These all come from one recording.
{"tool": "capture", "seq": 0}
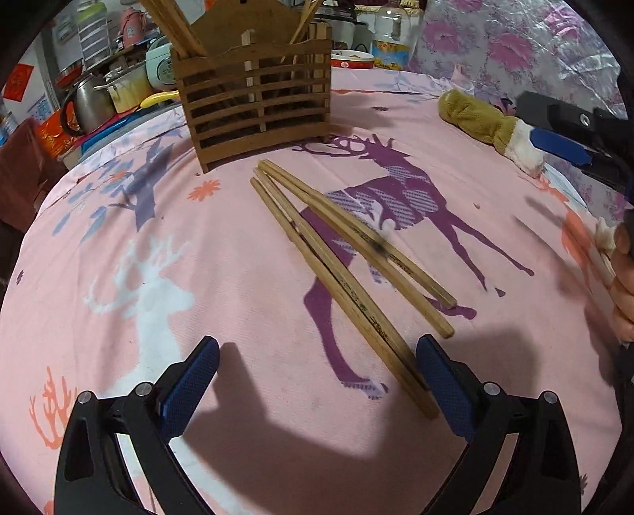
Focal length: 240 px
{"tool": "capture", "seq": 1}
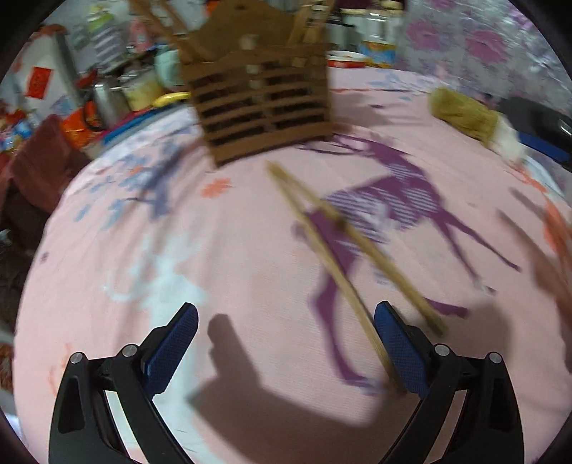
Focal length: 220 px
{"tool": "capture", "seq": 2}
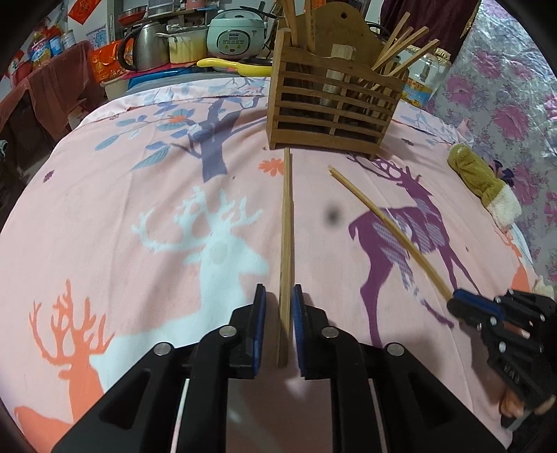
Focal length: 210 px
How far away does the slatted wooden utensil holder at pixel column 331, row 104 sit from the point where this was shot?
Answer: 0.191 m.
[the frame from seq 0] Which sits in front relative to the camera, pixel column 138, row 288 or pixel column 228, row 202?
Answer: Pixel column 138, row 288.
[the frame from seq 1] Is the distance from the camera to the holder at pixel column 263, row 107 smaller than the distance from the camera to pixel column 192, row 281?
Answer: Nope.
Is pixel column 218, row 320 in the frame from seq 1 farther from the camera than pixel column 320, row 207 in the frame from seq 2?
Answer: Nope.
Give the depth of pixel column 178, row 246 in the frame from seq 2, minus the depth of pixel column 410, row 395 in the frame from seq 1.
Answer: 0.055 m.
